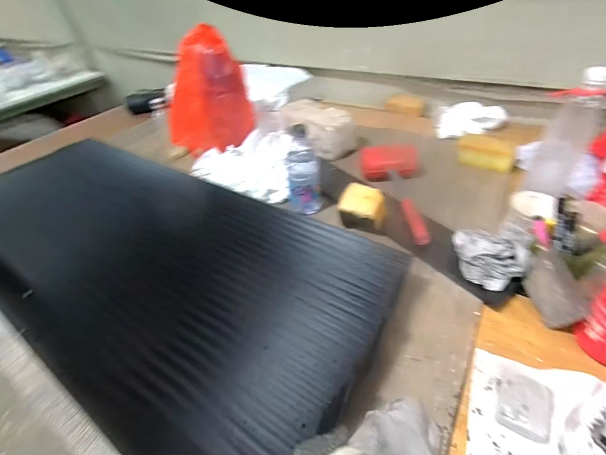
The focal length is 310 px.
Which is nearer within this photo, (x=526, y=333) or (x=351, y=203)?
(x=526, y=333)

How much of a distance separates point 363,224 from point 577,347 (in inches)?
14.45

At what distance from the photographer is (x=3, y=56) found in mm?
1813

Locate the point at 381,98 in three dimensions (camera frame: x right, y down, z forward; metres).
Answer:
(0.314, -0.513, 1.244)

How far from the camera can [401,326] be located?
479 millimetres

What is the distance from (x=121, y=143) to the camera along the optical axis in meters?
1.038

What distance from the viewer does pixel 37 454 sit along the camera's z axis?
1.191 meters

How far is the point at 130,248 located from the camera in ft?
1.627

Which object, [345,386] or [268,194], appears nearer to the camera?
[345,386]

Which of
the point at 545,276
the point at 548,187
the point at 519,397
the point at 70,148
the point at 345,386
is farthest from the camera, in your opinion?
the point at 70,148

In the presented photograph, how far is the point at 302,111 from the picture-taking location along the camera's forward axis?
88.3 centimetres

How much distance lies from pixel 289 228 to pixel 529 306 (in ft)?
1.382

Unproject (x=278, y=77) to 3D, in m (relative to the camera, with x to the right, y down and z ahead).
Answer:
(-0.093, -0.570, 1.193)

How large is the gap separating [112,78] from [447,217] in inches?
76.45

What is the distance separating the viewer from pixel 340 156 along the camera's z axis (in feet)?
2.869

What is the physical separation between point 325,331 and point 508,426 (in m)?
0.245

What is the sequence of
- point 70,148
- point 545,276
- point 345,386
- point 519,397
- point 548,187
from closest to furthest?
point 345,386 → point 519,397 → point 545,276 → point 548,187 → point 70,148

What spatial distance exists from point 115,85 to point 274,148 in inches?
58.99

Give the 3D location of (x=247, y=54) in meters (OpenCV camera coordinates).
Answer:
(-0.212, -0.661, 1.199)

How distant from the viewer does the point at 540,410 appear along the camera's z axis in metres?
0.381

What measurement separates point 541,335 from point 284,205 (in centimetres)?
51.6

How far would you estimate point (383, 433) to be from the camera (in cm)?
34.6

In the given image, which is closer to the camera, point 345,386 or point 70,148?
point 345,386
